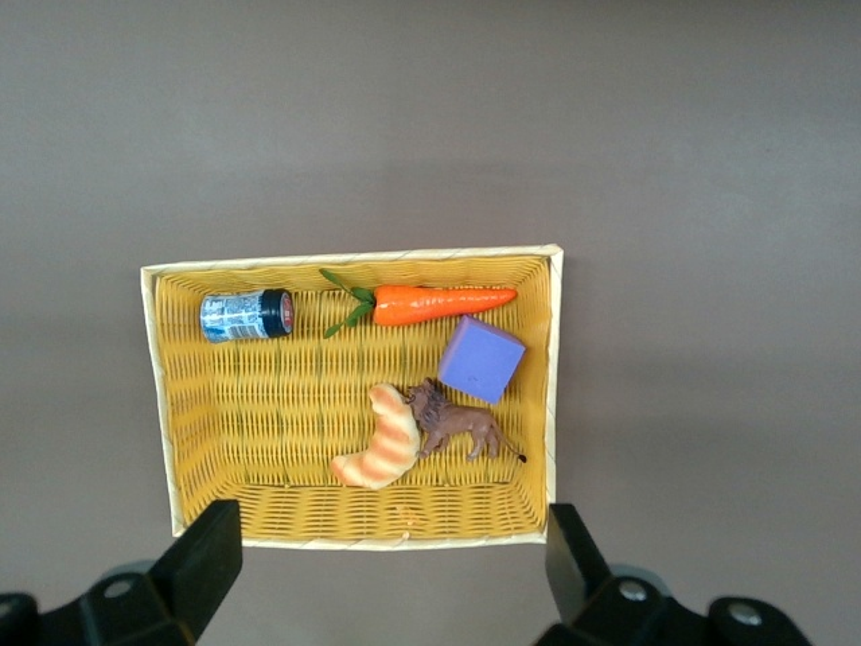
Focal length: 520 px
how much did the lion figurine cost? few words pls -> Can't tell from the photo.
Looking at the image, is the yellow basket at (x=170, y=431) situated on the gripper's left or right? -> Left
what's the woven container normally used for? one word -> Storage
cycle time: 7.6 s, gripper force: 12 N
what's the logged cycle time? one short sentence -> The cycle time is 7.6 s.
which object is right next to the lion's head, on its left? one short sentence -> The croissant-shaped bread is just left of the lion's head.
